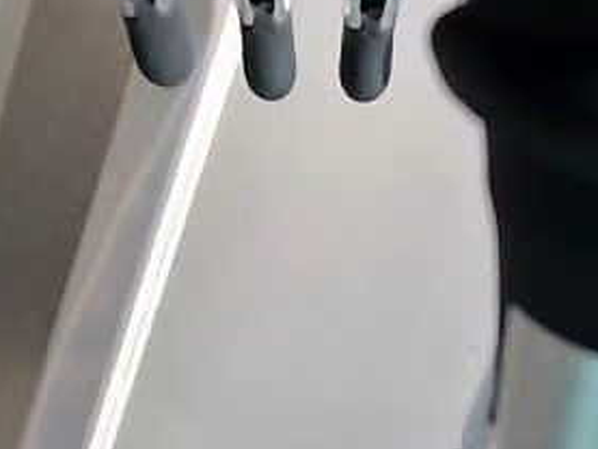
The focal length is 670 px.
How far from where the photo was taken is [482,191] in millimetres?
170

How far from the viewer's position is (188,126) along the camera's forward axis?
0.692ft

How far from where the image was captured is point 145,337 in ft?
0.71

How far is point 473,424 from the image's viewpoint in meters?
0.16

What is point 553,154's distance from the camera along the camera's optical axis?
58 mm

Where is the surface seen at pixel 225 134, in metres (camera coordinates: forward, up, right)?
(0.210, 0.026, -0.022)

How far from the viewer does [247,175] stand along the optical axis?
0.675 feet

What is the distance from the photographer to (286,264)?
0.20 metres

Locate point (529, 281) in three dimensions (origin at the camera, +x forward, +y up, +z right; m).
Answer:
(0.065, -0.006, 0.023)

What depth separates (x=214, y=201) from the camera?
0.690 feet

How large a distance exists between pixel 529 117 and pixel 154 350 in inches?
6.99

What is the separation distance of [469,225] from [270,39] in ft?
0.22

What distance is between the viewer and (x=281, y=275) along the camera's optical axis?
19.6 centimetres

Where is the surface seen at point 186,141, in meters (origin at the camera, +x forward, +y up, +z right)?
(0.211, 0.024, -0.033)
